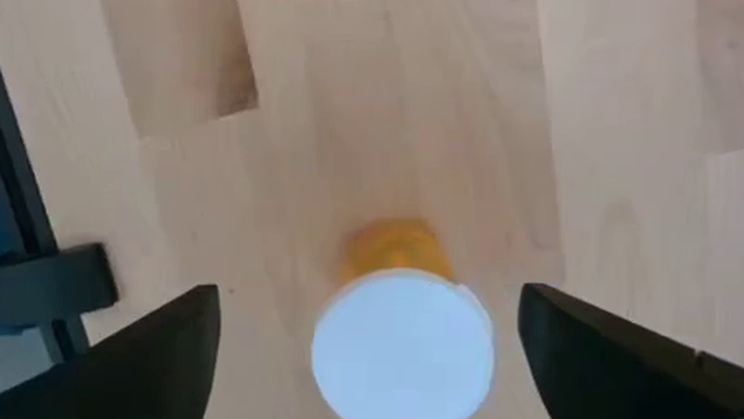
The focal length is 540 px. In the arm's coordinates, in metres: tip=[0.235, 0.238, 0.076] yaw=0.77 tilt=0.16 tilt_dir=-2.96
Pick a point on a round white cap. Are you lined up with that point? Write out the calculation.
Round white cap: pixel (404, 333)
Going straight down, the gripper lands at: (378, 201)
Offset right in the image ≈ 0.009 m
Offset up in the image ≈ -0.018 m
Image right, in the arm's axes = (cos(yaw), sin(yaw)) = (cos(0.77), sin(0.77)) = (0.718, 0.696)
Image up, in the arm's axes = (-sin(yaw), cos(yaw)) = (-0.696, 0.718)
Move = offset right * image right + offset up * image up = 0.009 * (0.718, 0.696) + (-0.018) * (-0.696, 0.718) = (0.019, -0.007) m
Target = tip + move = (0.235, 0.238) + (0.019, -0.007) = (0.254, 0.231) m
Distance to move = sqrt(0.019^2 + (-0.007)^2) = 0.02025 m
Lined up (within 0.02 m)? 0.02025 >= 0.02, so no
